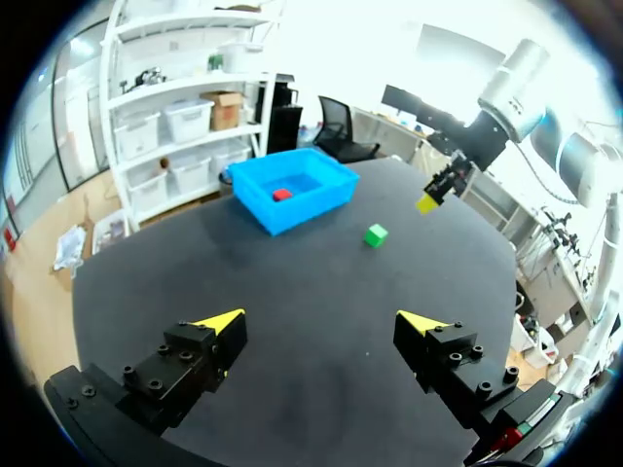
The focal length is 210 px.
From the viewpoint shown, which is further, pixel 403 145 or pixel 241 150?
pixel 403 145

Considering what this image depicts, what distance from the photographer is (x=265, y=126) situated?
133.1 cm

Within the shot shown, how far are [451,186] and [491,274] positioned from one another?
371 mm

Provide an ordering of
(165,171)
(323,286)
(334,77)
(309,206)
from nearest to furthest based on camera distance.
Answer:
(323,286) < (309,206) < (165,171) < (334,77)

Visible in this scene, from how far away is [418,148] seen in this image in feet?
5.798

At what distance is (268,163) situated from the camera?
433 mm

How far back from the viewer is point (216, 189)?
1389mm

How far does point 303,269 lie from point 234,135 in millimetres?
1290

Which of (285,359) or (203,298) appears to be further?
(203,298)

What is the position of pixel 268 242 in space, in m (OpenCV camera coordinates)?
(-0.089, 0.008, 0.343)

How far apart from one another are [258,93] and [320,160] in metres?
1.533

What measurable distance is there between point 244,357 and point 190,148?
1.619m

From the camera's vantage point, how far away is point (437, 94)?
2117 mm

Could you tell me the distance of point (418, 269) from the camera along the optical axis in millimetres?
369

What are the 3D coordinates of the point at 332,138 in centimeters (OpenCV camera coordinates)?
(10.7, -88.8, 168.1)

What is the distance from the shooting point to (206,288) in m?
0.256

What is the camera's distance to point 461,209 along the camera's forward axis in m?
0.638

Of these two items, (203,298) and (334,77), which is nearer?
(203,298)

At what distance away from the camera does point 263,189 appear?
440 mm

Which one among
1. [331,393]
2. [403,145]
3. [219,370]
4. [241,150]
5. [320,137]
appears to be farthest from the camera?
[403,145]

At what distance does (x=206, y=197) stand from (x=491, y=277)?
5.686 ft

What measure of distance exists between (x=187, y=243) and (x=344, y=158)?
1449 mm

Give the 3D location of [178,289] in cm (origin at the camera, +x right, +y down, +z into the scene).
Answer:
(-20.6, 7.5, 24.1)
